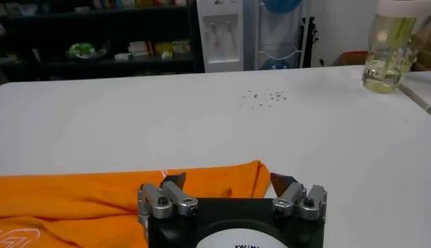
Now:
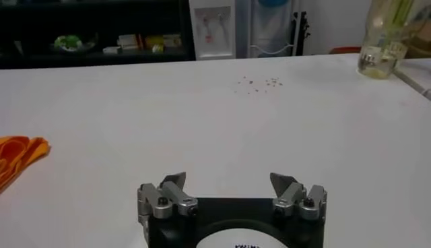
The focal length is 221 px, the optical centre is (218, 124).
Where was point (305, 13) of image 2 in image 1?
[313, 18]
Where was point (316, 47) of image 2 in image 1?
[324, 52]
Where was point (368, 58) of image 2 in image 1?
[371, 73]
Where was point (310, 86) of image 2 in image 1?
[313, 101]
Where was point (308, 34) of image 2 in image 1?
[317, 39]
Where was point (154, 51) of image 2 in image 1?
[163, 57]
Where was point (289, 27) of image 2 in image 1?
[297, 32]
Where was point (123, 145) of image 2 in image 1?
[133, 160]
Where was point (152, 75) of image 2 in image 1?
[161, 88]
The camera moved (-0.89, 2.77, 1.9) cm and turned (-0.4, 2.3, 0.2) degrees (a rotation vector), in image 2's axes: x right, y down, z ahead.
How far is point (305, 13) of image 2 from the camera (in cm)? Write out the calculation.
Same point in image 1: (313, 18)
Lens distortion: small
Without the rotation = (313, 18) rotated by (0.4, -2.3, -0.2) degrees = (303, 18)
Disparity in y = 18 − 13 = 5 px, too small to triangulate
Depth by eye ≈ 166.9 cm
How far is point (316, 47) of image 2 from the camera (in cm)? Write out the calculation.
Same point in image 1: (324, 52)
Lens distortion: small
Without the rotation = (324, 52) rotated by (0.4, -2.3, -0.2) degrees = (313, 51)
Disparity in y = 51 − 47 = 4 px, too small to triangulate
Depth by eye ≈ 190.0 cm
